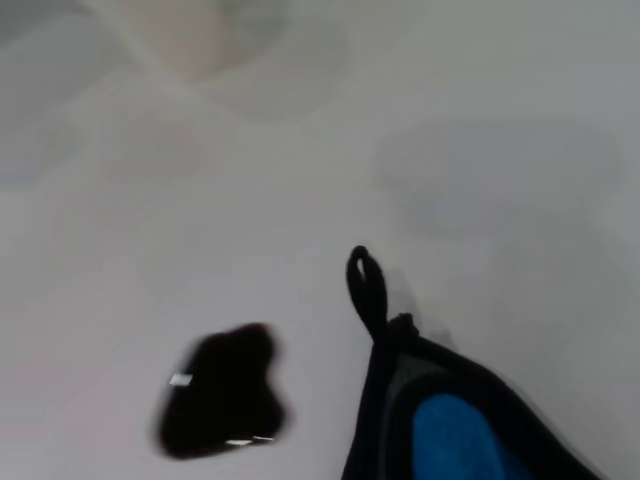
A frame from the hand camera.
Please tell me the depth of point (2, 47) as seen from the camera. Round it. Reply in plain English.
Roughly 0.39 m from the viewpoint.

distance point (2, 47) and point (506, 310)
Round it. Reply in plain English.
Roughly 0.35 m in a straight line.

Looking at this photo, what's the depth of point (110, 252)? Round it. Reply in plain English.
Estimated at 0.30 m.

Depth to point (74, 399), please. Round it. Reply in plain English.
Around 0.26 m.

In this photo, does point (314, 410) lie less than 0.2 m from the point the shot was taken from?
no

